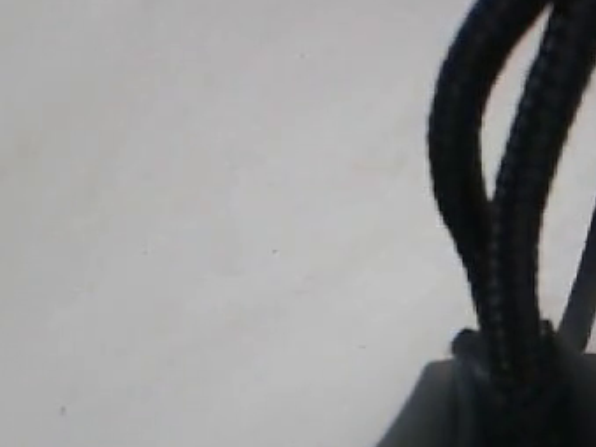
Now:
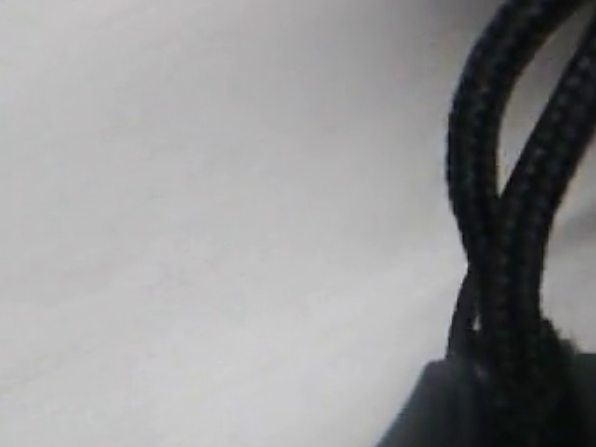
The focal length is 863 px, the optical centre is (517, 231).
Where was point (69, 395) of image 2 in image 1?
[380, 280]
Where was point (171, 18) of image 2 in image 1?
out of view
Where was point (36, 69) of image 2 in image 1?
[322, 2]
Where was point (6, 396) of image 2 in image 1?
[330, 286]
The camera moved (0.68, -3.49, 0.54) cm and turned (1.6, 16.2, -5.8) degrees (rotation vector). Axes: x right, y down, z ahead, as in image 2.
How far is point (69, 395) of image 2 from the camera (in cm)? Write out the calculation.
In image 1: (380, 280)
Lens distortion: small
With the camera's turn undone = (380, 280) rotated by (-1.6, -16.2, 5.8) degrees = (104, 281)
Disparity in y = 281 - 395 = -114 px
Pixels from centre = 281 - 231 = 50 px
Depth = (focal length · move down - pixels from centre · move ahead) / disparity = (863 · (-3.49) - 50 · 0.54) / (-114) = (-3011.87 - 27) / (-114) = -3038.87 / (-114) = 26.7 cm
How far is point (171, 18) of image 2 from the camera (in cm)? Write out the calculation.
In image 1: out of view, so can't triangulate
Depth ≈ 29.2 cm
